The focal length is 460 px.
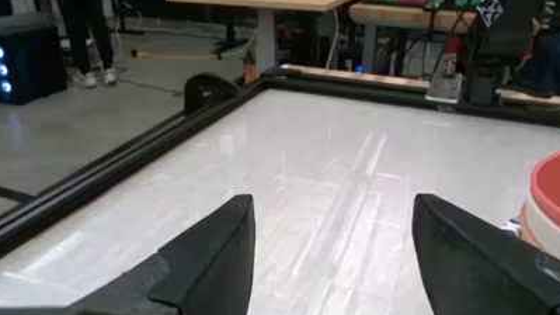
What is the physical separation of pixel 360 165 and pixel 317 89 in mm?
289

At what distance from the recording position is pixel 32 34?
2612 millimetres

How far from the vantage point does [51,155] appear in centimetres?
202.6

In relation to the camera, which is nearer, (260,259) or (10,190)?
(260,259)

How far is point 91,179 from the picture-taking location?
0.471m

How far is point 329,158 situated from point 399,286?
0.234 metres

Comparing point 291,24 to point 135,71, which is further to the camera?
point 135,71

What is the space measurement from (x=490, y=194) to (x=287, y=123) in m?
0.303

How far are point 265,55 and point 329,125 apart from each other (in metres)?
1.514

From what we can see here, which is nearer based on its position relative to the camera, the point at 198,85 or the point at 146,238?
the point at 146,238

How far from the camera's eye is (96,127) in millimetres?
2321

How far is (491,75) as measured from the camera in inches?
27.02

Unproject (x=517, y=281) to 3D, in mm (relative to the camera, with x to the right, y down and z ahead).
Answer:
(34, 18, 64)

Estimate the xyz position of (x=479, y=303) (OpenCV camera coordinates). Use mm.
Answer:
(33, 24, 75)

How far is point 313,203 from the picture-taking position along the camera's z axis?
1.540ft

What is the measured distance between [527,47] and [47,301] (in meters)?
0.647

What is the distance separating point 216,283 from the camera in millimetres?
75

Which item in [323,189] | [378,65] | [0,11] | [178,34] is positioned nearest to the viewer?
[323,189]

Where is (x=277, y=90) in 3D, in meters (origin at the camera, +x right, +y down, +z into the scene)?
(-0.005, -0.121, 0.824)

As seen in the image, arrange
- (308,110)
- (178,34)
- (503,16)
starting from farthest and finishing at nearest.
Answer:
1. (178,34)
2. (308,110)
3. (503,16)

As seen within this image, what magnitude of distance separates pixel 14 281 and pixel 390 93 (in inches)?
24.16

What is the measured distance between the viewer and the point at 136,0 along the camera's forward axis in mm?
3789

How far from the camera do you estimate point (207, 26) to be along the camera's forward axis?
3964 millimetres
